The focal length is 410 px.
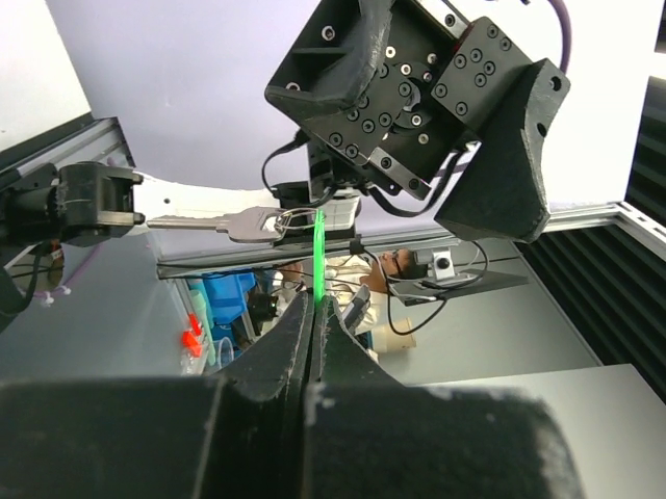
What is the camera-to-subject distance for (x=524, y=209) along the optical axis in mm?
154

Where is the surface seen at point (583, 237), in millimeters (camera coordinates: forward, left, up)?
(2942, -1832, 121)

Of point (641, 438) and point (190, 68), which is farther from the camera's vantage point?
point (641, 438)

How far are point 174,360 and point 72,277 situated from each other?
338 millimetres

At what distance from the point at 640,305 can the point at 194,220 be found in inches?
110.58

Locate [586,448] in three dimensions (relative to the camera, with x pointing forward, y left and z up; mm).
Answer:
(2216, -1401, -1066)

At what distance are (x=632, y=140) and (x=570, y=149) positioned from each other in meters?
0.110

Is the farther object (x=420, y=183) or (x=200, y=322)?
(x=200, y=322)

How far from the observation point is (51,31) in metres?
0.571

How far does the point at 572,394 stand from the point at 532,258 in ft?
5.057

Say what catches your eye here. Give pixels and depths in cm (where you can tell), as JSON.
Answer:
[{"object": "key", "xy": [213, 221], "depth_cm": 50.2}, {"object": "ring", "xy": [289, 214]}]

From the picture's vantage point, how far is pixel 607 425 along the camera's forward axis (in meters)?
2.295

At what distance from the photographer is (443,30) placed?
212 millimetres

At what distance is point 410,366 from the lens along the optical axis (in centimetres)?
306.8

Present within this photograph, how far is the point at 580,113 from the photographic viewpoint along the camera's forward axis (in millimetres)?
711

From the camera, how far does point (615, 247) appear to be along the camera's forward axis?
2577mm

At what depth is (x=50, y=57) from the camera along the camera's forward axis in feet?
1.844

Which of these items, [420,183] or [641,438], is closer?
[420,183]
